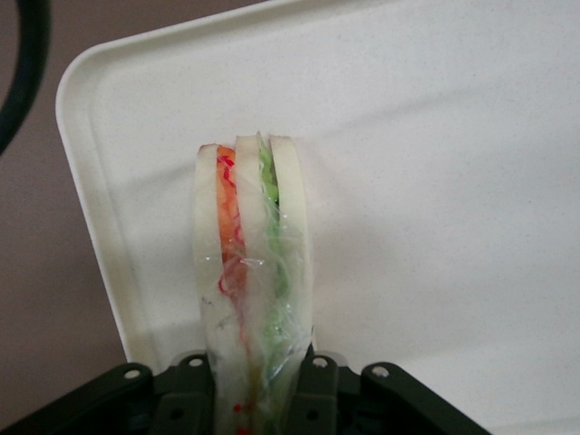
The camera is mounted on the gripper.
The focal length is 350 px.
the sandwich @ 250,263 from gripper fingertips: 5.6cm
